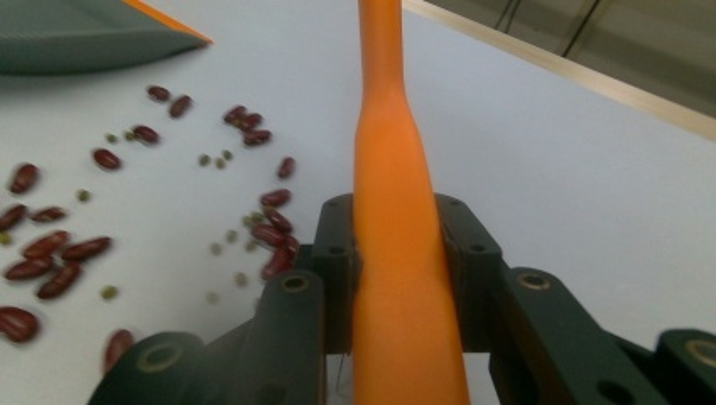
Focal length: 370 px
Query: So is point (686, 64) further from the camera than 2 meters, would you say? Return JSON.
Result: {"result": false}
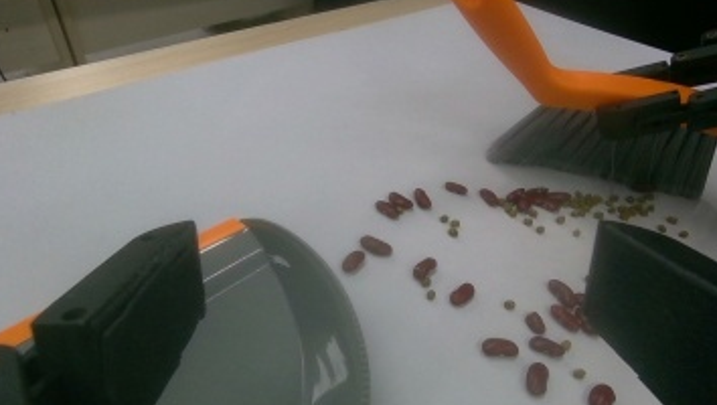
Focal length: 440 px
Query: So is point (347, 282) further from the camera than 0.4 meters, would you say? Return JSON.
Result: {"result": false}
